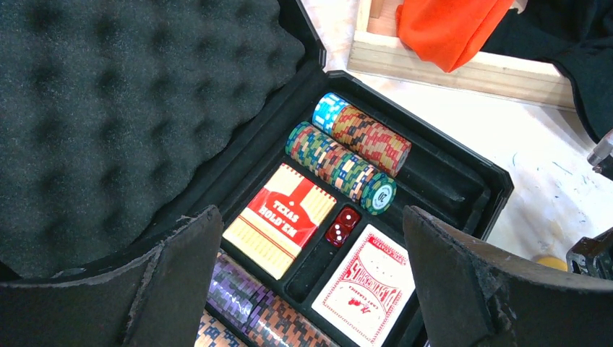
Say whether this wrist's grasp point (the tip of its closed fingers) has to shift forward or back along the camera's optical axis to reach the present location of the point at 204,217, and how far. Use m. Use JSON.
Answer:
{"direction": "back", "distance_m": 0.022}

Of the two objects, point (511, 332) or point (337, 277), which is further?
point (337, 277)

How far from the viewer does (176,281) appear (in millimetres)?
100

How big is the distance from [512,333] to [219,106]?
0.264 metres

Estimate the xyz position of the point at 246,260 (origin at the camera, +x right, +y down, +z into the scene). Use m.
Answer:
(-0.058, 0.077, 0.277)

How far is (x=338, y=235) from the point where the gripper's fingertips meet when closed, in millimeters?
148

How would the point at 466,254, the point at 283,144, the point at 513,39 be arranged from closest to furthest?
the point at 466,254 < the point at 283,144 < the point at 513,39

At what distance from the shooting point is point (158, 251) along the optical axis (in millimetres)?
90

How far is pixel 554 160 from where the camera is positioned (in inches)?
14.17

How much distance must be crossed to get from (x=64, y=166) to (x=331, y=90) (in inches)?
9.57

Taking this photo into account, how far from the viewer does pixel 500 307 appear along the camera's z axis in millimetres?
72

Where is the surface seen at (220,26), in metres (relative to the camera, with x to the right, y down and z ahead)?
(-0.078, -0.126, 0.266)

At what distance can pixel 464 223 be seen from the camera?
0.287 m

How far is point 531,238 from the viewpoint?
32.3 centimetres

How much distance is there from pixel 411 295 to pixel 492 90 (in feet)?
0.885

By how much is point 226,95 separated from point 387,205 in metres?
0.188

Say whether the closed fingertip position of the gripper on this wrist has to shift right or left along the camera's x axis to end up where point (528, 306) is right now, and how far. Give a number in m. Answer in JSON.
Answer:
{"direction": "right", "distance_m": 0.044}

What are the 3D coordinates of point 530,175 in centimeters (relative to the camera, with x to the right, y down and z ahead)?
(24.9, 0.2, 35.1)

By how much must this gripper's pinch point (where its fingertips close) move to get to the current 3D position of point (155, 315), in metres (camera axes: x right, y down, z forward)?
(-0.044, 0.021, -0.062)

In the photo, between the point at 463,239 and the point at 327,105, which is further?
the point at 327,105

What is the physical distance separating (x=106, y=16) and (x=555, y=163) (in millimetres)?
459

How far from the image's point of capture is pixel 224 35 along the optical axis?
270 millimetres

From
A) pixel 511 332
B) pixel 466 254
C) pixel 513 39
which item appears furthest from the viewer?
pixel 513 39

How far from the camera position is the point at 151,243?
0.098 metres

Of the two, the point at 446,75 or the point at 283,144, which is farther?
the point at 446,75

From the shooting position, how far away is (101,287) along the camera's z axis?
0.212ft

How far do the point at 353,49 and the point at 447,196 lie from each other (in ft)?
0.643
